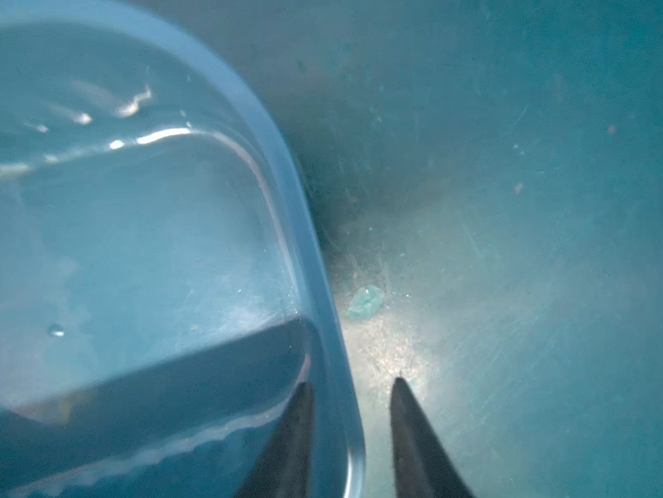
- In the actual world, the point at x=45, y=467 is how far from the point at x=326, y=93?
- That's roughly 21.0 centimetres.
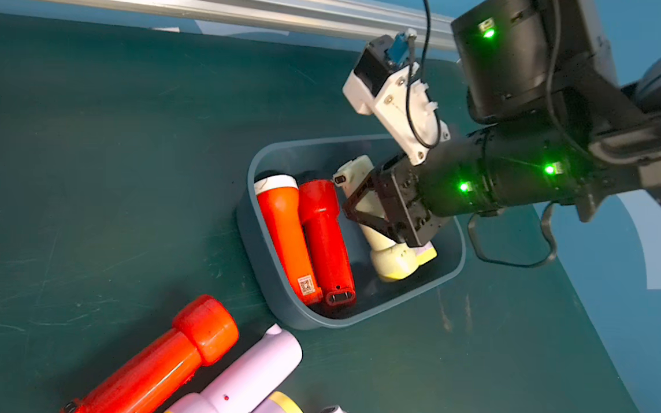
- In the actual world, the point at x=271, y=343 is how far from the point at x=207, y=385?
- That's roughly 5.6 centimetres.
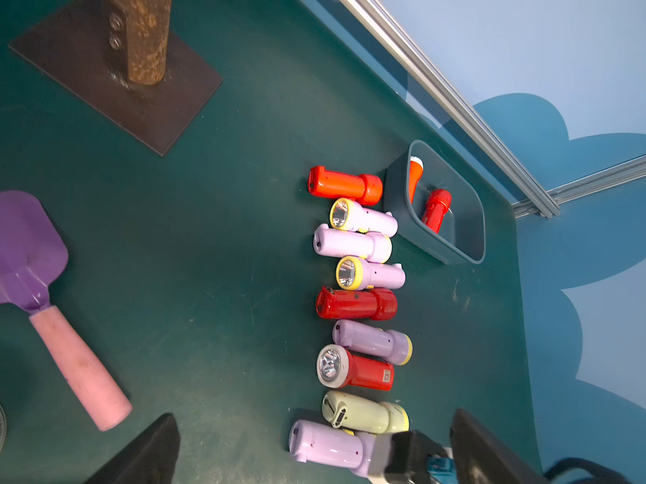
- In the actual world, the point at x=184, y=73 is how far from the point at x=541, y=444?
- That's roughly 98.8 centimetres.
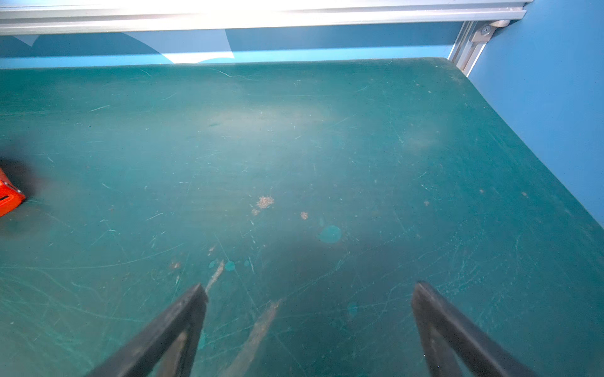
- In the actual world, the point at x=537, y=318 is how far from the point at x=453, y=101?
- That's roughly 27.6 centimetres.
